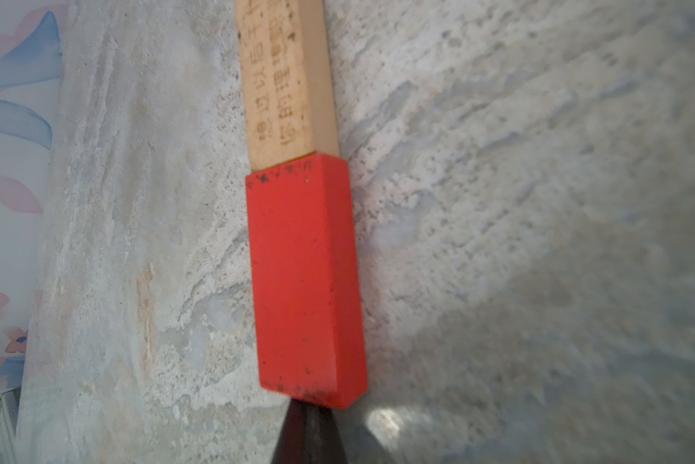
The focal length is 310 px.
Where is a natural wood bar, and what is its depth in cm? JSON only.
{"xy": [284, 60], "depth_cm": 8.8}
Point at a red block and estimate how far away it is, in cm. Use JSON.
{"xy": [305, 281], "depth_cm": 8.2}
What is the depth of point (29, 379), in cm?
30.9
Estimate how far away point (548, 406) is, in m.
0.064
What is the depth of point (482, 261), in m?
0.072
